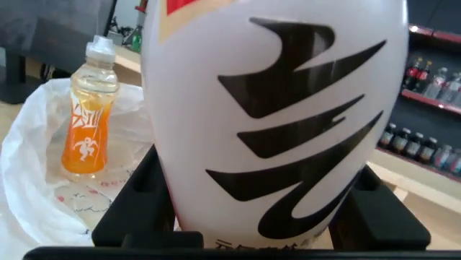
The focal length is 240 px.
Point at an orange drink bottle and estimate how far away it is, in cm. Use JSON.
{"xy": [90, 119], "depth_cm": 35.9}
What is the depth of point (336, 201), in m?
0.072
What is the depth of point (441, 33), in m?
1.733
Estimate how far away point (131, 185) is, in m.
0.081
